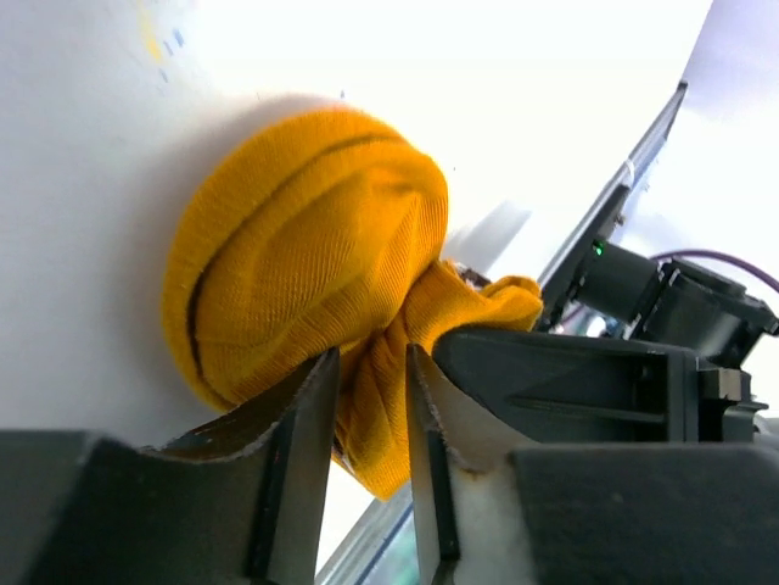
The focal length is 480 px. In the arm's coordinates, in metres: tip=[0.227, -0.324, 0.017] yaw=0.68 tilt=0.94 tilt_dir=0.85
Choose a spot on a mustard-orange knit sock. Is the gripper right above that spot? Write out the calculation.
Mustard-orange knit sock: pixel (307, 246)
Going straight down, the gripper lands at: (368, 352)
Offset right in the image ≈ -0.017 m
Offset up in the image ≈ 0.050 m
Image right, in the arm's axes = (cos(yaw), sin(yaw)) = (cos(0.68), sin(0.68)) = (0.778, 0.629)
Image up, in the arm's axes = (-sin(yaw), cos(yaw)) = (-0.629, 0.778)
Move = offset right × image right + offset up × image up = -0.017 × (0.778, 0.629) + 0.050 × (-0.629, 0.778) = (-0.045, 0.028) m
New position = tip + move = (0.227, -0.324) + (-0.045, 0.028) = (0.182, -0.296) m
Length of the move = √((-0.045)² + 0.028²) = 0.053 m
Lined up (within 0.02 m)? 0.053 ≥ 0.02, so no
